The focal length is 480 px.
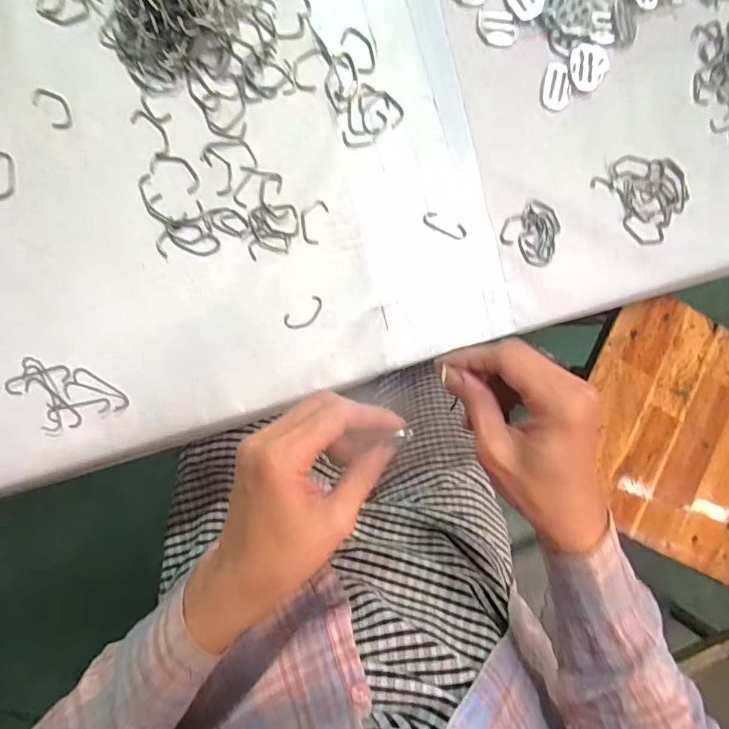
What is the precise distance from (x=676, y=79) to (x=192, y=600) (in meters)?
0.53

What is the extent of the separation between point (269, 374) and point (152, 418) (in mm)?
87

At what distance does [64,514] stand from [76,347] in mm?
870

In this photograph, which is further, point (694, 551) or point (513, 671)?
point (694, 551)

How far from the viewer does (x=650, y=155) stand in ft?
1.32

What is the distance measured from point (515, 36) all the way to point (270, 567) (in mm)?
420

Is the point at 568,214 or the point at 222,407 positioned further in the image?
the point at 568,214

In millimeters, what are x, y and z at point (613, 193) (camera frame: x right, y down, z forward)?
(206, -141, 397)

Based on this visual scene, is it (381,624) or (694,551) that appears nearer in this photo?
(381,624)

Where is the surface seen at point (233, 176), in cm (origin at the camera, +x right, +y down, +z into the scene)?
(-9.5, -13.6, 34.8)

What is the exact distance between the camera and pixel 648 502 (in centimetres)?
58.6

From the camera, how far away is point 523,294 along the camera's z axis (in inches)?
15.21

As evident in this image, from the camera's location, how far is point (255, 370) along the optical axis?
0.35 metres

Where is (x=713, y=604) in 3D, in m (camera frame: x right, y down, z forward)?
(0.953, 0.655, 1.310)

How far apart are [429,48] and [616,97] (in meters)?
0.16

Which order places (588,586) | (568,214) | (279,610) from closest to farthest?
(588,586)
(279,610)
(568,214)

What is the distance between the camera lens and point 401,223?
1.223ft

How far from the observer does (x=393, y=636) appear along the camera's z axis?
319 millimetres

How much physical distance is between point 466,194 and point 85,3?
29.9cm

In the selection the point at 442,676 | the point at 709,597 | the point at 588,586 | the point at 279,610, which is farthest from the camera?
the point at 709,597

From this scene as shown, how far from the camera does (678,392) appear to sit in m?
0.59

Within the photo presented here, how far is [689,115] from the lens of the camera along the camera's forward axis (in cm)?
41.0

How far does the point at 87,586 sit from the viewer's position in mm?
1024
